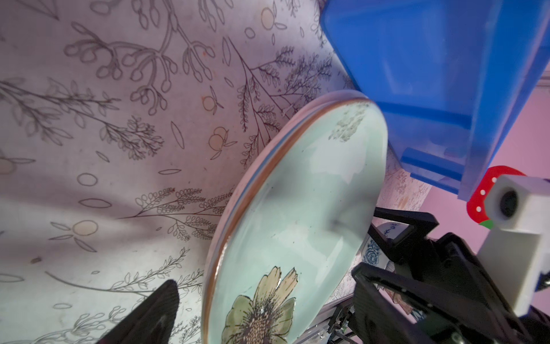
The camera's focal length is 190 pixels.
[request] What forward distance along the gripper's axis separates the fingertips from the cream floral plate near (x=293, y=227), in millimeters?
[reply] 59 mm.
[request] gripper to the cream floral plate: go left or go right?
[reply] Right.
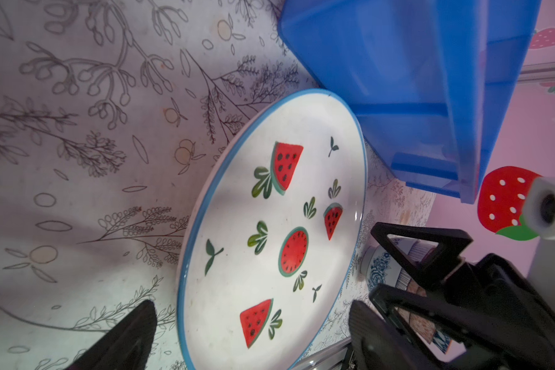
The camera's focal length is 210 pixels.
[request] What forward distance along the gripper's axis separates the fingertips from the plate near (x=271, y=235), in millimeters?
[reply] 60 mm.
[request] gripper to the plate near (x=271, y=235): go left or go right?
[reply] Right.
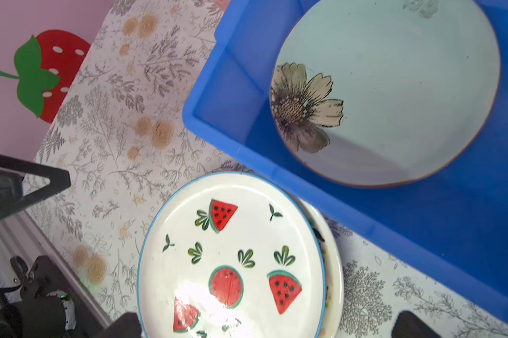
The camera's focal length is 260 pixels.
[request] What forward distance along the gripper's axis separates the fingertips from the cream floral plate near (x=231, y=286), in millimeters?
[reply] 137 mm.
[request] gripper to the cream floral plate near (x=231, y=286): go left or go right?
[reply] Left.
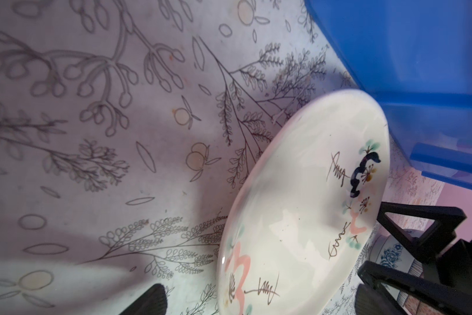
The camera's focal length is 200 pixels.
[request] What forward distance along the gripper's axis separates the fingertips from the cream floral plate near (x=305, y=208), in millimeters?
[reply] 74 mm.
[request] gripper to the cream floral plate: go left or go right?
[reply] Right.
